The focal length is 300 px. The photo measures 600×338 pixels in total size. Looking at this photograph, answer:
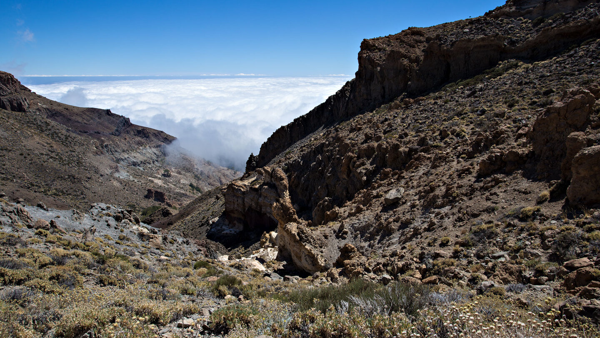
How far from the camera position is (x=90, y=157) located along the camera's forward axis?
2667 inches

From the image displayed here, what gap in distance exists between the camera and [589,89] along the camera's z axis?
9836mm

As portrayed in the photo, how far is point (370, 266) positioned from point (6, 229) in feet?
39.7

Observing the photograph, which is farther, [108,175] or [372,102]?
[108,175]

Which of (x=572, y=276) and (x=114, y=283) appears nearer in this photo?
(x=572, y=276)

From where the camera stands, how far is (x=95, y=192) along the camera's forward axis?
182 ft

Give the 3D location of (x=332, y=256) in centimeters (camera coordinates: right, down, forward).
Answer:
(131, 355, 1205)

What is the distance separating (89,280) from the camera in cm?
749

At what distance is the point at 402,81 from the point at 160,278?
24.6m

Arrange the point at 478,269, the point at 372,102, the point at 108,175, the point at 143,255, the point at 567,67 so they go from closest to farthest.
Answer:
the point at 478,269 → the point at 143,255 → the point at 567,67 → the point at 372,102 → the point at 108,175

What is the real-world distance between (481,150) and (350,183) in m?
7.49

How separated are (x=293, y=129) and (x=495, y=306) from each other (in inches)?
1537

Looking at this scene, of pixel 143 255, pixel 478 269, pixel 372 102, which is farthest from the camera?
pixel 372 102

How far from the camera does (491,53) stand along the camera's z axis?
2159 cm

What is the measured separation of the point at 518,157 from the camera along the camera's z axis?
988 cm

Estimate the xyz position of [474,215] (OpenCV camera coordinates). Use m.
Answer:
(5.39, 1.42, 9.18)

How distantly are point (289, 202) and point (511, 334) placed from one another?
764 inches

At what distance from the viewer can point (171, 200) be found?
73.7 meters

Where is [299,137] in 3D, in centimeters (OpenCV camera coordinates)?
(-9, -447, 4175)

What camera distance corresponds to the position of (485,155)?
11680 mm

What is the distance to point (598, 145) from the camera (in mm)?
7328

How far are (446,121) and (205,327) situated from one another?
16.6 m

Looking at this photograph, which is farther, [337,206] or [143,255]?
[337,206]
